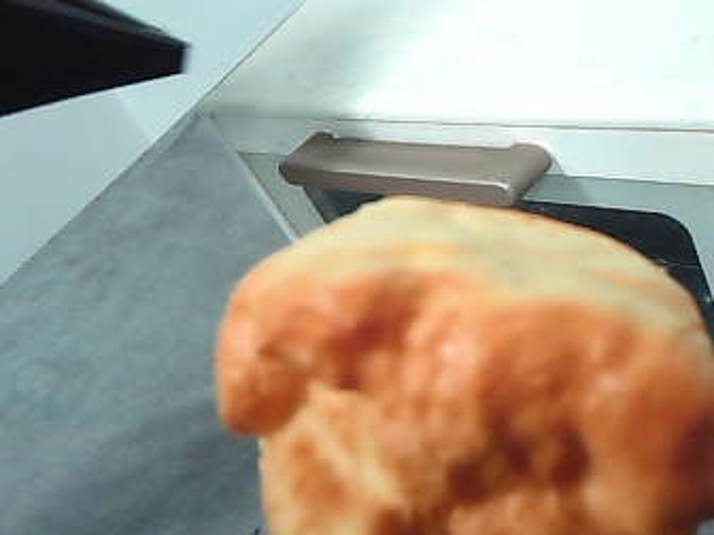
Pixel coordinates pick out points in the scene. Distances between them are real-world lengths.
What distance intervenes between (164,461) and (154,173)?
41.5 cm

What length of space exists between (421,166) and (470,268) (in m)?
0.309

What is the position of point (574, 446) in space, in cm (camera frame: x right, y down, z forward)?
(1.8, 1.5, 7.7)

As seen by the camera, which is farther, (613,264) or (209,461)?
(209,461)

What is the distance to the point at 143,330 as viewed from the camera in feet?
2.528

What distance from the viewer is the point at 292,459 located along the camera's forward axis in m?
0.083

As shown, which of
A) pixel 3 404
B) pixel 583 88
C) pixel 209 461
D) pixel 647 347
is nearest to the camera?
pixel 647 347

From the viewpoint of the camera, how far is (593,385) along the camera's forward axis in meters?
0.076

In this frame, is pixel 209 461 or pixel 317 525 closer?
pixel 317 525

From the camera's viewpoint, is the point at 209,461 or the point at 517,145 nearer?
the point at 517,145

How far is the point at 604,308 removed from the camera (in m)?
0.081

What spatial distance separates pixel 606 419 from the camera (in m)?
0.076

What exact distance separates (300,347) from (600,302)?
0.026m

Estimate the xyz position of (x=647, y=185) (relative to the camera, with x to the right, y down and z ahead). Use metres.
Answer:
(0.106, -0.030, 0.343)

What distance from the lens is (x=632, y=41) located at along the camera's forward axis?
35.5 centimetres

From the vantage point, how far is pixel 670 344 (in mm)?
79

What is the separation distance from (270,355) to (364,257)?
0.012m

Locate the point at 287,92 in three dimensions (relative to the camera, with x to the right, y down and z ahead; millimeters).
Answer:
(-32, -83, 466)

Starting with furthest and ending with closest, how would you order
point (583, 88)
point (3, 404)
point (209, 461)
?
point (3, 404), point (209, 461), point (583, 88)

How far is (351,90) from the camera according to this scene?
43.5 centimetres

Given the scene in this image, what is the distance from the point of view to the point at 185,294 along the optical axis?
0.782 m

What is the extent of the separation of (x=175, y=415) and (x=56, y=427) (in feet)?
0.366

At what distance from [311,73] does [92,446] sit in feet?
1.149
